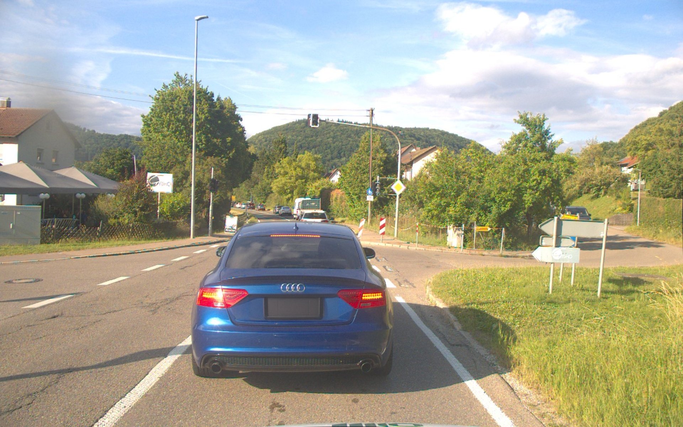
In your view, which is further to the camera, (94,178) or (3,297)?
(94,178)

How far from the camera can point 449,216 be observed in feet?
89.6

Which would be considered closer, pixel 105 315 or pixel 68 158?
pixel 105 315

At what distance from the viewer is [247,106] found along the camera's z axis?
47582 millimetres

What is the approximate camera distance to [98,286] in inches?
473

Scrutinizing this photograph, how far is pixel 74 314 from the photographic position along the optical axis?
875 cm

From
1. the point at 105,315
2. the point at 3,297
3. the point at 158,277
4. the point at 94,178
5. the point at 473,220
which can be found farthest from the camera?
the point at 94,178

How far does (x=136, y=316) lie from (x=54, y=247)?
15.0 meters

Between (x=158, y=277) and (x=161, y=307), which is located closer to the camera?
(x=161, y=307)

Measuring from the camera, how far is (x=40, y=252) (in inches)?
795

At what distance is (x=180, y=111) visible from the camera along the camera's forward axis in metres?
68.8

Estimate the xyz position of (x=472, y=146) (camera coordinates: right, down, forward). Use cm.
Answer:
(627, -302, 2865)

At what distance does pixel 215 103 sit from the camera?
236 ft

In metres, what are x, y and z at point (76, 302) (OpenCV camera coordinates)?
(-4.58, 1.49, 9.72)

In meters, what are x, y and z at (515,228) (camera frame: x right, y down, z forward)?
(8.24, 0.86, 28.12)

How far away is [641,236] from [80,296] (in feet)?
130

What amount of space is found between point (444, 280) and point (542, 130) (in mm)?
19150

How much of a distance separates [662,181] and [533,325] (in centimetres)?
4430

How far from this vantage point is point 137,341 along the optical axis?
681cm

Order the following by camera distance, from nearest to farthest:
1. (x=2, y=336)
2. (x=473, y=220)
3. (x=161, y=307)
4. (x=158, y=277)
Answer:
(x=2, y=336) → (x=161, y=307) → (x=158, y=277) → (x=473, y=220)

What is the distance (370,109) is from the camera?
51.3 m

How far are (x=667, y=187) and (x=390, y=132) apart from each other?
1057 inches

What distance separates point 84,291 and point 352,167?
143 feet
